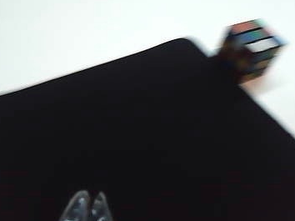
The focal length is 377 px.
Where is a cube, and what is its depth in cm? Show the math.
Pixel: (252, 48)
Opposite edges: (227, 30), (268, 67)
Size in pixels = √((268 - 227)² + (67 - 30)²) = 55 px
Physical size ≈ 7.6 cm
Depth = focal length × physical size / size in pixels = 377 × 7.6 / 55 = 52.1 cm
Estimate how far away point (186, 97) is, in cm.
47.0
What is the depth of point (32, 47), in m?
0.484
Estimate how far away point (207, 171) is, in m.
0.397
